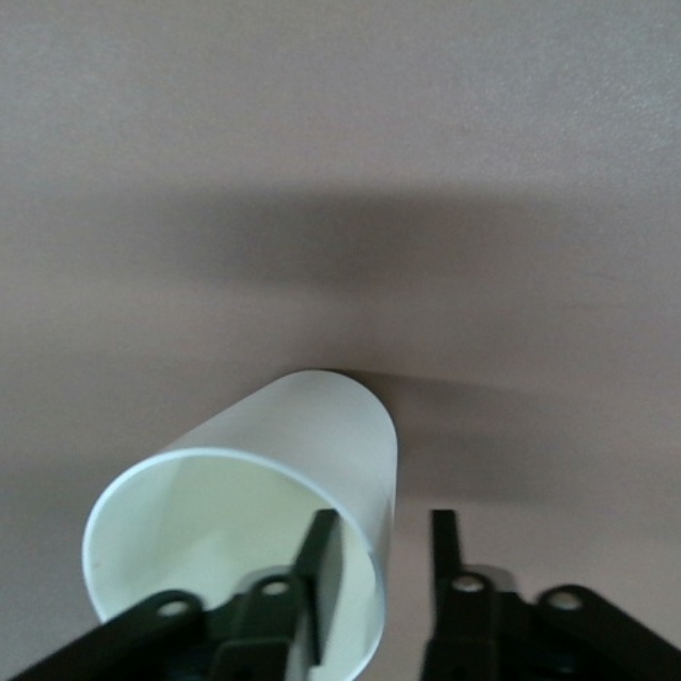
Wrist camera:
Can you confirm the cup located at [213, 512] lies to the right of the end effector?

No

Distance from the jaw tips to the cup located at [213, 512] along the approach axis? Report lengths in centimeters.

Approximately 2.0 cm

